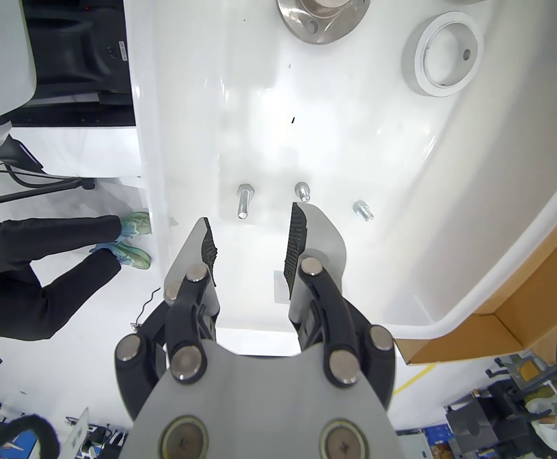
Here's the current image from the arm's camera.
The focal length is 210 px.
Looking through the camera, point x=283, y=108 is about 14.9 centimetres away.
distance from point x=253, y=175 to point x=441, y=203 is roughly 18.5 centimetres
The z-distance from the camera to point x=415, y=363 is 23.8 centimetres.
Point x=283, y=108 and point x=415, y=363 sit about 31.9 centimetres from each other.
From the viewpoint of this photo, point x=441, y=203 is 19.3 centimetres away.
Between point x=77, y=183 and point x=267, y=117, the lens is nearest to point x=267, y=117.
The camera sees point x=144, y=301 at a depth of 137.4 centimetres.
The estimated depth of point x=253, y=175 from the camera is 17.9 centimetres.
